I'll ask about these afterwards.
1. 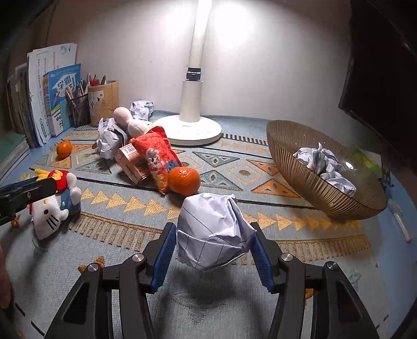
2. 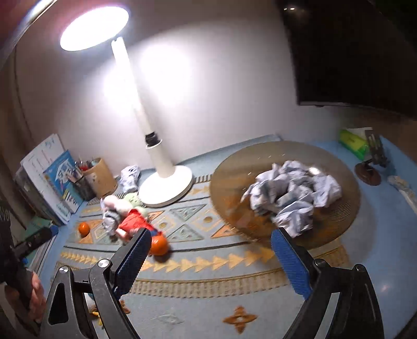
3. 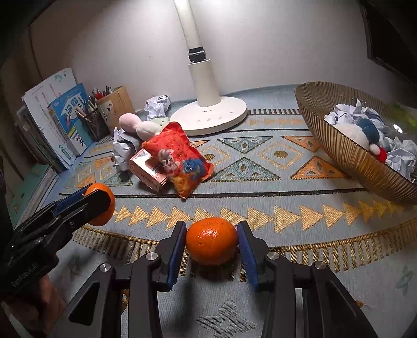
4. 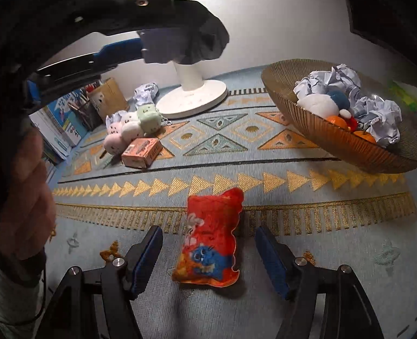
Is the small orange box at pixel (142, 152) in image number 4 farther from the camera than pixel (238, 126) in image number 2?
No.

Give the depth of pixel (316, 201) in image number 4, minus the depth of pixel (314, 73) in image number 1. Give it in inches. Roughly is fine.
-6

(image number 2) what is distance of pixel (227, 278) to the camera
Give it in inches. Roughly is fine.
8

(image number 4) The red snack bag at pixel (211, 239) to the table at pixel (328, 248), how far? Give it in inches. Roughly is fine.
4

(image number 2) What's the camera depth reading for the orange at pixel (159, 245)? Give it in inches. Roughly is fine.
10

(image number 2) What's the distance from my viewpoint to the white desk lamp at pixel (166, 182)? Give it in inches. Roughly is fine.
16

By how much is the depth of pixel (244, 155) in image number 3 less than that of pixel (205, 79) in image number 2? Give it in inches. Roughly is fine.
5

